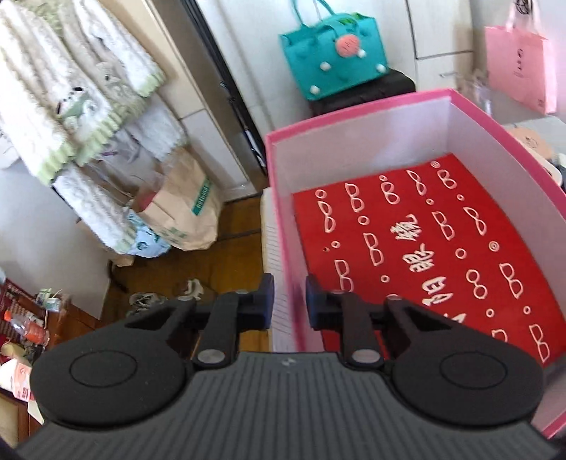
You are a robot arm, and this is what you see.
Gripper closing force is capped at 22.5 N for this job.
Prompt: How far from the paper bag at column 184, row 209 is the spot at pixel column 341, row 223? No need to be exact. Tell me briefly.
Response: roughly 82 centimeters

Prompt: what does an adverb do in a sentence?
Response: It modifies a verb, an adjective or another adverb, often saying how, when or where.

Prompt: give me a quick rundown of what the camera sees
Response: A white bin with a pink rim sits in front of the black gripper, with a red sheet printed with white shapes inside it. Behind it are a teal handbag and a pink bag near white cabinets. On the left, patterned cloths hang above a brown paper bag, with a wooden floor below.

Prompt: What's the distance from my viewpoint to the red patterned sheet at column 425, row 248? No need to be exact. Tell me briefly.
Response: Looks like 22 centimeters.

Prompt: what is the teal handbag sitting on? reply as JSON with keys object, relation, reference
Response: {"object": "teal handbag", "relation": "on", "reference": "black object"}

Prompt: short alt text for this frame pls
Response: Gripper over a pink-rimmed white bin

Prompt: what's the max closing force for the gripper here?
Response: 22.5 N

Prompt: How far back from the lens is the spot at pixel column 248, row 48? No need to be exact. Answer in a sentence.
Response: It's 77 centimeters away.

